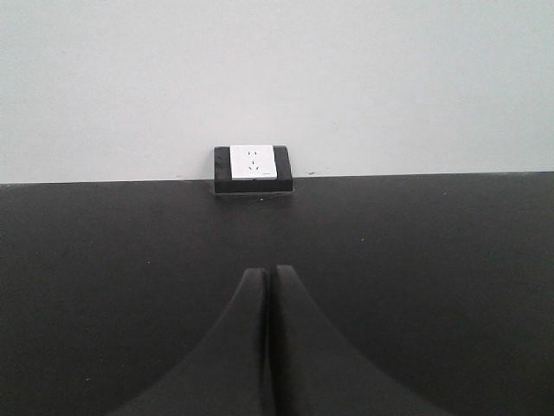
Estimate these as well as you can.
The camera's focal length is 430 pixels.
The distance from the camera to pixel x=383, y=40 is 820 mm.
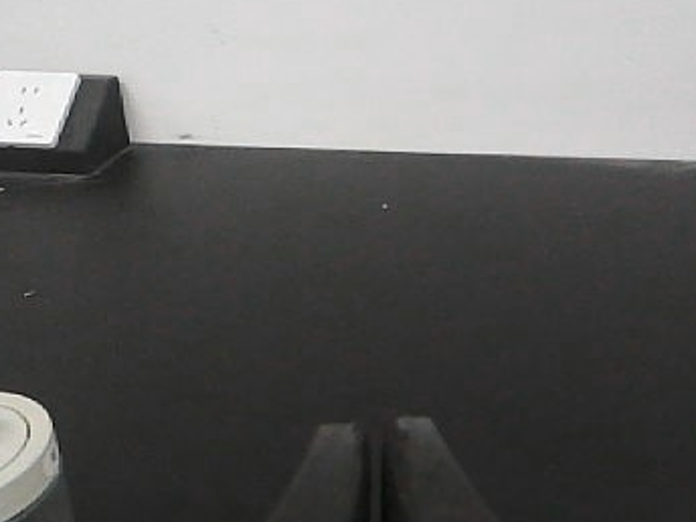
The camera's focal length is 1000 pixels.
The distance from the camera to pixel x=298, y=326 is 648 mm.
